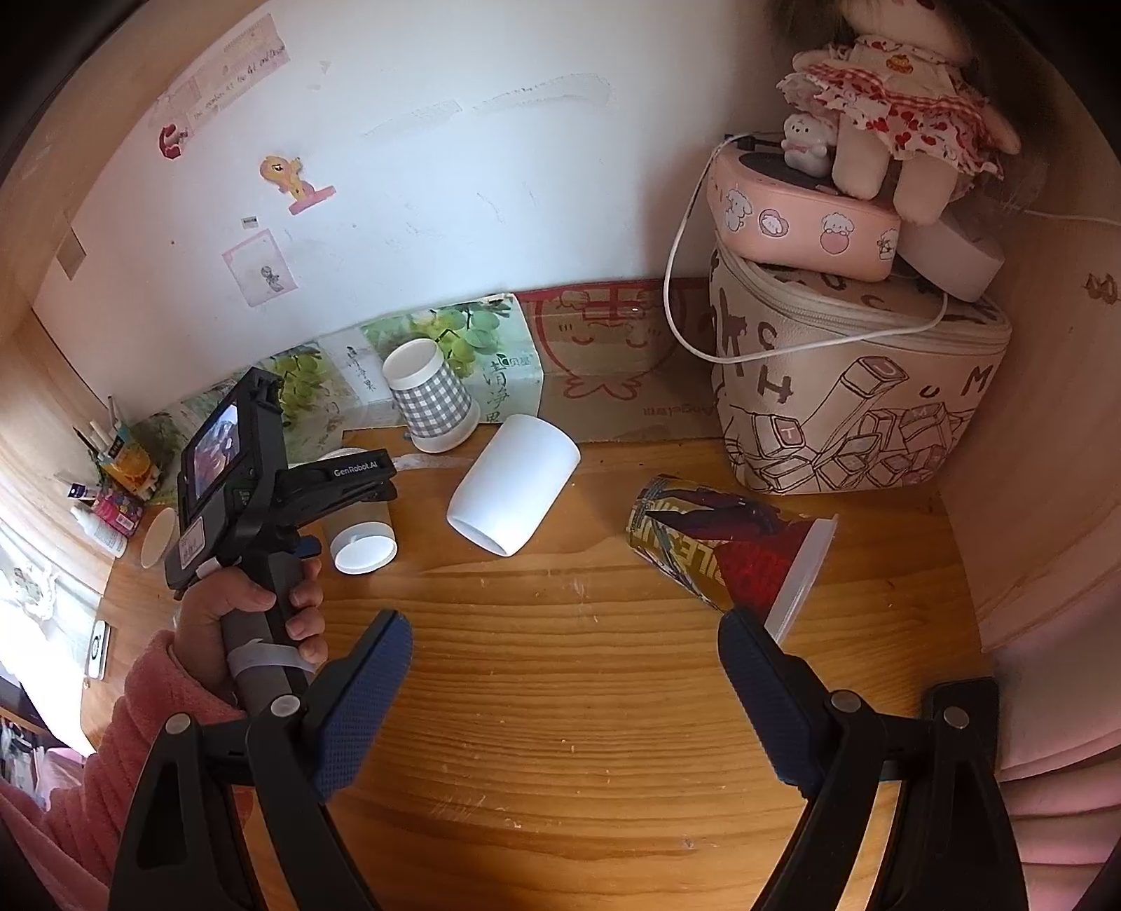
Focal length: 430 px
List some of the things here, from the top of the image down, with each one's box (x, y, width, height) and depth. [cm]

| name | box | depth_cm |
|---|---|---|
| pink cartoon box | [707, 144, 193, 138] | 16.0 |
| printed beige storage bag | [710, 241, 301, 253] | 20.0 |
| cardboard box | [517, 278, 205, 164] | 38.5 |
| gray checkered cup | [383, 338, 98, 115] | 34.8 |
| white cup | [447, 414, 133, 142] | 27.8 |

